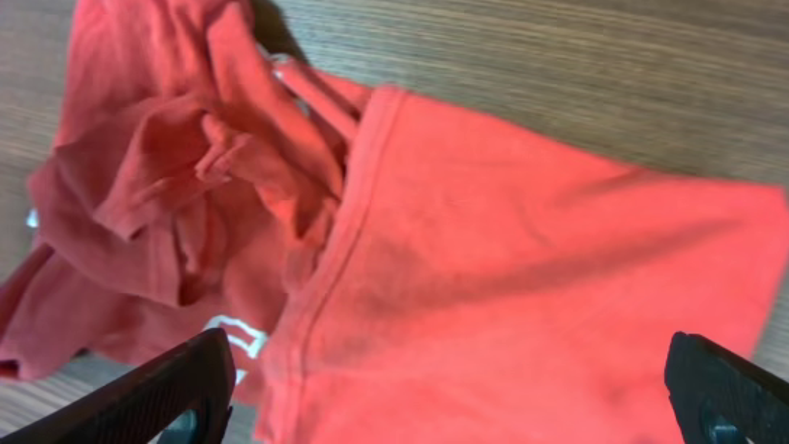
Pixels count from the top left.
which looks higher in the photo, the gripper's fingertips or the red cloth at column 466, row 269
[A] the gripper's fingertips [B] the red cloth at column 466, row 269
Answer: [B]
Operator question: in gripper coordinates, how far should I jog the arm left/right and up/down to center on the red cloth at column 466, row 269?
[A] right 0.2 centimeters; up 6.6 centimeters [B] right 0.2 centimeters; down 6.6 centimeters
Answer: [B]
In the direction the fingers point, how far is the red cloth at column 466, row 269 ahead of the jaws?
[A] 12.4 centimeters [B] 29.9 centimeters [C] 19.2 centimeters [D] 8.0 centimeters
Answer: [A]
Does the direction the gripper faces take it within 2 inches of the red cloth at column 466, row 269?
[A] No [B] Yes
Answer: [A]
